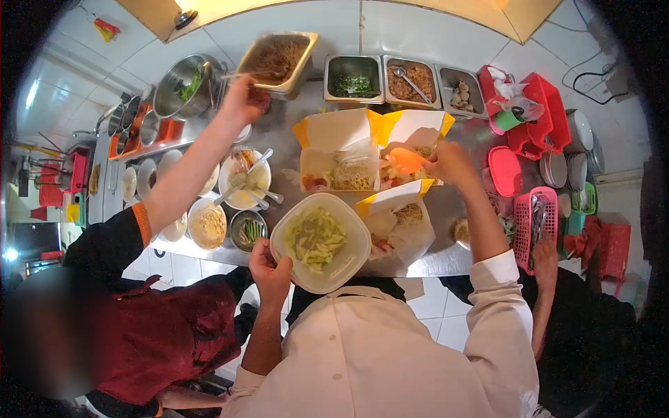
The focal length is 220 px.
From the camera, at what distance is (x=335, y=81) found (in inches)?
22.63

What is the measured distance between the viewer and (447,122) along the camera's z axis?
415 mm

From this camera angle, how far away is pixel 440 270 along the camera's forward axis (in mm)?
567

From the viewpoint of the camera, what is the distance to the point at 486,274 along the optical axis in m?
0.29

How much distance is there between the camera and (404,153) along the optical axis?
1.644ft

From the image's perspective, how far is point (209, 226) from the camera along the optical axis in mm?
608

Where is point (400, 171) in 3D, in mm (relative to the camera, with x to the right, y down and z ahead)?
(179, -98, 522)

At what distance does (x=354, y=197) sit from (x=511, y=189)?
534 mm

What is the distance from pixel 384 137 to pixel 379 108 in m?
0.15

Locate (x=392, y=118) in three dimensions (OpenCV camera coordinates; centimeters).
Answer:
(13.2, -19.7, 41.7)

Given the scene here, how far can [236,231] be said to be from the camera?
1.917 feet

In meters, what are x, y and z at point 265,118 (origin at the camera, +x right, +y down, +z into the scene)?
(-0.208, -0.295, 0.623)

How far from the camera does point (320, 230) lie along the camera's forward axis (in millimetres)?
547

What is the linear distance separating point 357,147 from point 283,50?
31.9 centimetres

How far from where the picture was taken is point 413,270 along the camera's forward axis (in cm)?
56.6
